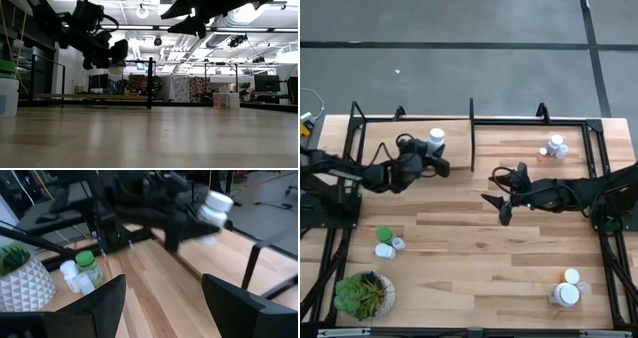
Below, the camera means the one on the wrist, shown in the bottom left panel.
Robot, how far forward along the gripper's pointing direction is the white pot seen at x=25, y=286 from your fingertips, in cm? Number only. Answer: 21.0
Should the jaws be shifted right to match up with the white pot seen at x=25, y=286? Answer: no
